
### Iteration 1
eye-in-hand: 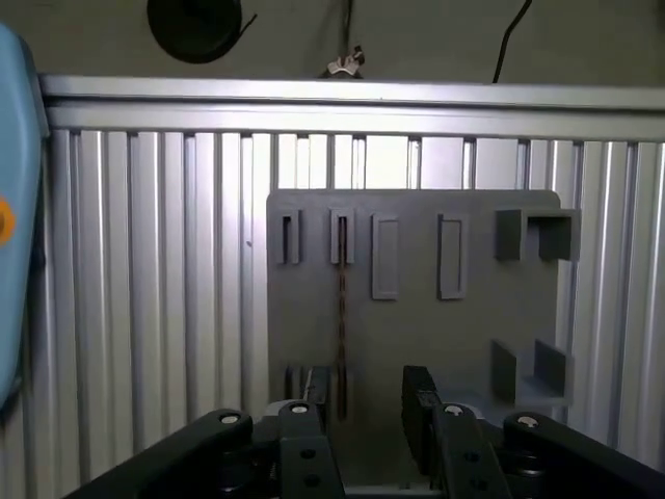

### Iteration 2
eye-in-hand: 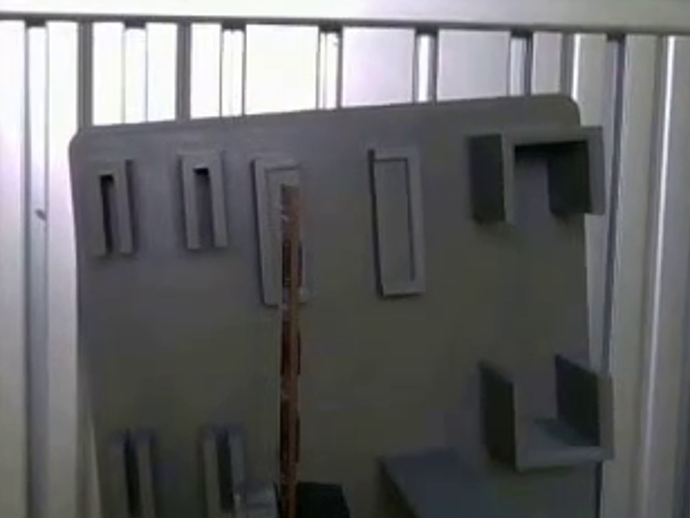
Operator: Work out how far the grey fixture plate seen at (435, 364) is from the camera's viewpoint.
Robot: 373 mm
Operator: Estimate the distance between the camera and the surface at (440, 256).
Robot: 368 mm
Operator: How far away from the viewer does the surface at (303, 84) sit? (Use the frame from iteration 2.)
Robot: 358 mm
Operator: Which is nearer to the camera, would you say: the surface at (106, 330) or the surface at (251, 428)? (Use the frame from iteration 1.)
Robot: The surface at (251, 428)
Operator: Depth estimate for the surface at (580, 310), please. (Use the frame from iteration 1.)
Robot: 300 mm
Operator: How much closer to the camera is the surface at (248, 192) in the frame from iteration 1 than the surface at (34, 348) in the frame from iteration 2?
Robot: 62 mm
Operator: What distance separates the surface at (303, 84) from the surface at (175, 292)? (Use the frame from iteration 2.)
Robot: 98 mm
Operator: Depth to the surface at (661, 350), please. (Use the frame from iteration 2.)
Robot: 399 mm
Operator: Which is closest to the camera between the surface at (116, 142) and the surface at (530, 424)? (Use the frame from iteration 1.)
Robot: The surface at (530, 424)
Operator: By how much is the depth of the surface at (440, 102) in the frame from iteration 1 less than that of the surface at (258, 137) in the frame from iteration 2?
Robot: 61 mm
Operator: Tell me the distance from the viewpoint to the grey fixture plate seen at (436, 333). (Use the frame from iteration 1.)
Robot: 291 mm
